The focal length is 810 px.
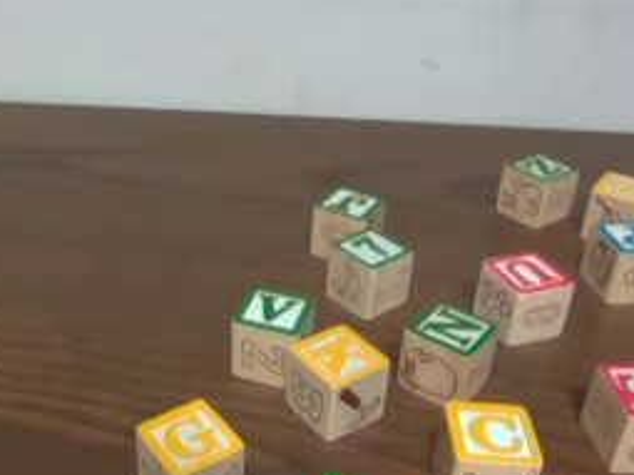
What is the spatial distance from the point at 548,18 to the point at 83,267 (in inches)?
14.14

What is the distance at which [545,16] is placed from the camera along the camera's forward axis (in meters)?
0.586

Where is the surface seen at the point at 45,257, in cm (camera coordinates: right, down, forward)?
(-15.2, 1.1, 43.7)

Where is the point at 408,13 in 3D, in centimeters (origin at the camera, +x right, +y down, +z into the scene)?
(6.0, -15.5, 58.7)

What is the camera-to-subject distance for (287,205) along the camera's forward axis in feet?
1.653

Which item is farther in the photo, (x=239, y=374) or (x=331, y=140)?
(x=331, y=140)

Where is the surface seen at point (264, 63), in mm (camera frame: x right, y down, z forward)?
(-41, -130, 608)

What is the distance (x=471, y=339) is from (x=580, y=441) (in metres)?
0.058

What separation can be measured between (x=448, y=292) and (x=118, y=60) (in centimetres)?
32.5

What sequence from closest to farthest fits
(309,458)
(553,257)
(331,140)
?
(309,458) < (553,257) < (331,140)

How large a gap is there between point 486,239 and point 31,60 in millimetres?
371

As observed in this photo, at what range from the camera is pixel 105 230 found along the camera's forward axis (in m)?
0.465

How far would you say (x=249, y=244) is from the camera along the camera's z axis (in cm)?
46.1

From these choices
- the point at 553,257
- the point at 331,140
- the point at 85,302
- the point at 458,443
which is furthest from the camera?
the point at 331,140

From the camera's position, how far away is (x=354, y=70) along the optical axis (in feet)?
1.998

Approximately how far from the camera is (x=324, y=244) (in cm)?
45.0

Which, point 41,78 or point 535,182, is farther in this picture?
point 41,78

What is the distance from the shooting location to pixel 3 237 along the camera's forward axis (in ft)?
1.483

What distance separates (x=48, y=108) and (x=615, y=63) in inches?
16.23

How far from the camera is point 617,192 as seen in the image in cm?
47.2

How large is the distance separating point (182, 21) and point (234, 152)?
0.114 meters

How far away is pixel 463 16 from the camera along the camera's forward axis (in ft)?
1.928

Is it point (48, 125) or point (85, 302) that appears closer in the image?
point (85, 302)
